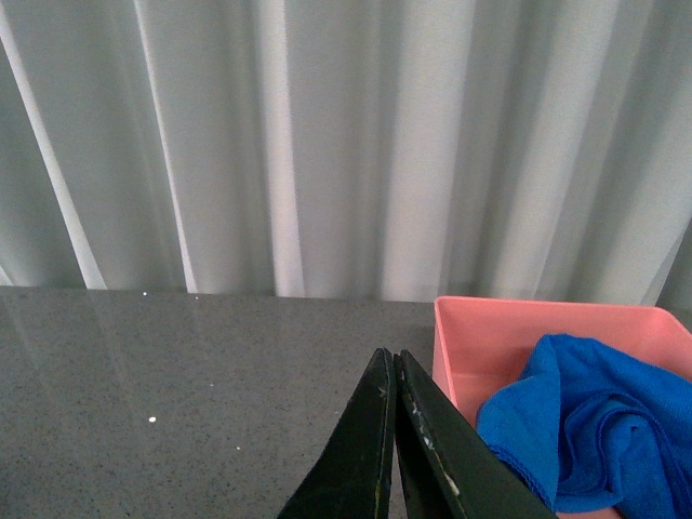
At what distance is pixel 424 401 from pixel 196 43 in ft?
1.75

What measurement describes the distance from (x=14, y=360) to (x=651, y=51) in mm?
849

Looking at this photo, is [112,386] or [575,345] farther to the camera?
[112,386]

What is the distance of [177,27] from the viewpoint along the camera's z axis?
47.3cm

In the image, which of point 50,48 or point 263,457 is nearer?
point 263,457

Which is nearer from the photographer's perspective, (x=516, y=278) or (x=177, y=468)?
(x=177, y=468)

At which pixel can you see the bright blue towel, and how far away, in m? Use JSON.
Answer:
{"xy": [589, 427], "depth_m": 0.365}

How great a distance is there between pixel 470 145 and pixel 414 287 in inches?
8.49

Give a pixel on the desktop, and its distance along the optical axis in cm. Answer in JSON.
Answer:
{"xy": [163, 378], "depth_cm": 49.9}

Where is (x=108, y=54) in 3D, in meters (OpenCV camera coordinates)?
(-0.295, -0.261, 0.530)

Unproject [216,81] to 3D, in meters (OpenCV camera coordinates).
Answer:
(-0.159, -0.225, 0.525)

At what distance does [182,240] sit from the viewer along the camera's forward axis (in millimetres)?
611

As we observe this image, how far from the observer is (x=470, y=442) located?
0.226ft

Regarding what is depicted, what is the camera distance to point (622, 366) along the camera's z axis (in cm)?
39.6

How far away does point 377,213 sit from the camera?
0.61 m

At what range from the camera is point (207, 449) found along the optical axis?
1.373ft

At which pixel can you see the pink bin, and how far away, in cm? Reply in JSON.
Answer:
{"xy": [508, 336], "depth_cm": 48.1}

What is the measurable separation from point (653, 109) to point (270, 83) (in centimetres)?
46.6

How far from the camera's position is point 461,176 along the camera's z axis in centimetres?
56.7

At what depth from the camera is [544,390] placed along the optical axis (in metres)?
0.35
